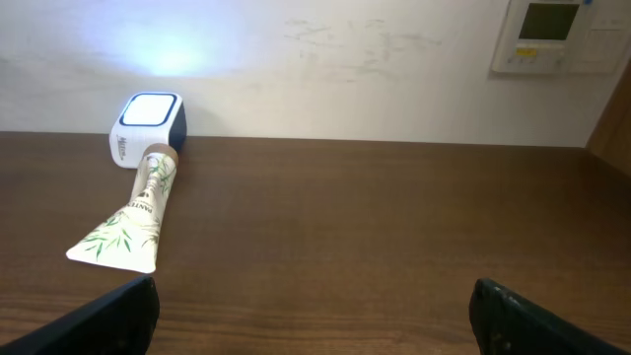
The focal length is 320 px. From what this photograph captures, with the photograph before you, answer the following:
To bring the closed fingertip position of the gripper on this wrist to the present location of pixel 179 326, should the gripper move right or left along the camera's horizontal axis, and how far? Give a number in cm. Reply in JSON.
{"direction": "left", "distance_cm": 11.2}

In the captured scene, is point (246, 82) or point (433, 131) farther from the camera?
point (433, 131)

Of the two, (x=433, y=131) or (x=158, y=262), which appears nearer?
(x=158, y=262)

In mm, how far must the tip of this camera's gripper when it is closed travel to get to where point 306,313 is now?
210

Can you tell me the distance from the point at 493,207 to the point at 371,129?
26.4 centimetres

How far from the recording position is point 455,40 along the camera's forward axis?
54.4cm

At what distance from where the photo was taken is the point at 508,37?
532 millimetres

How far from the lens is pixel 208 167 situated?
520mm

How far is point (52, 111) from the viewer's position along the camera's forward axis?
604mm

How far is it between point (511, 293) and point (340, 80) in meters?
0.54

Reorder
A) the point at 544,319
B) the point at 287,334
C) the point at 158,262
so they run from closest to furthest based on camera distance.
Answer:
the point at 544,319
the point at 287,334
the point at 158,262

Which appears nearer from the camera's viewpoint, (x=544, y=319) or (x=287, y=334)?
(x=544, y=319)

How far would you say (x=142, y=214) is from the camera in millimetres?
344

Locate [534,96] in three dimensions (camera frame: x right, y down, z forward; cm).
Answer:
(41.4, -15.0, 59.1)

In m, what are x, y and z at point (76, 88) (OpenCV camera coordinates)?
(-0.434, -0.162, 0.582)

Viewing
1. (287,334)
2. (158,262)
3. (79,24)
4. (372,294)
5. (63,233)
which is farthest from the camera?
(79,24)

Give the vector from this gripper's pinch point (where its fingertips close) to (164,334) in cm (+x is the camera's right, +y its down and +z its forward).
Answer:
(-12.3, 9.6, 16.7)

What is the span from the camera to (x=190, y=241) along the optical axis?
364mm

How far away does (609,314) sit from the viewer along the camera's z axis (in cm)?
29.7

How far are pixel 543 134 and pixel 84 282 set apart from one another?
775 millimetres

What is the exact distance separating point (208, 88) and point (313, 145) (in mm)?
218

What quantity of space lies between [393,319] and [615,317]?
209 mm

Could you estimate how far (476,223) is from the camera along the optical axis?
41.1 centimetres

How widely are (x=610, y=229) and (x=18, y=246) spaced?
0.71m

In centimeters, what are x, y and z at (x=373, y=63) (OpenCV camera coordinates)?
(10.7, -19.9, 56.4)

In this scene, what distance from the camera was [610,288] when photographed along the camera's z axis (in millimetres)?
325

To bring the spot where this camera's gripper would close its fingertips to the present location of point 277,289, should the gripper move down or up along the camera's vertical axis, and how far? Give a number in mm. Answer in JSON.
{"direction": "down", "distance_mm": 74}
